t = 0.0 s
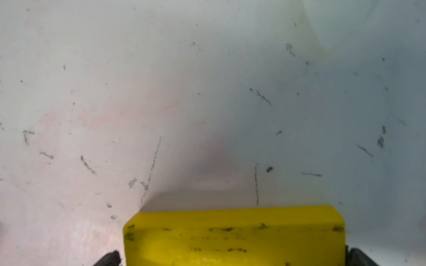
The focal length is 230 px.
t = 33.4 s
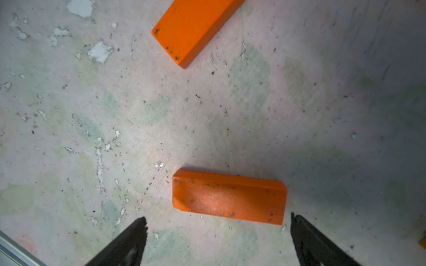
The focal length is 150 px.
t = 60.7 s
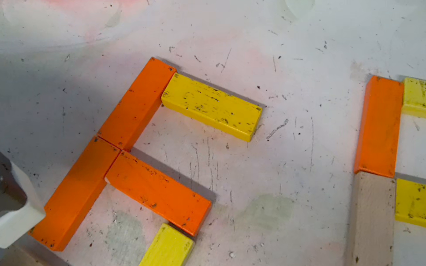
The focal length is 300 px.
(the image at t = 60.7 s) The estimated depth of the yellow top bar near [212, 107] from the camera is 27.5 centimeters.
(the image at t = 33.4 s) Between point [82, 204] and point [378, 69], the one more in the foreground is point [378, 69].
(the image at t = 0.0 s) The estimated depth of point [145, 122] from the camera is 10.8 centimeters.
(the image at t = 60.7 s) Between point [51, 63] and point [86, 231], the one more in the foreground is point [86, 231].
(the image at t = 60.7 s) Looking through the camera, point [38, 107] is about 30.3 centimeters away.
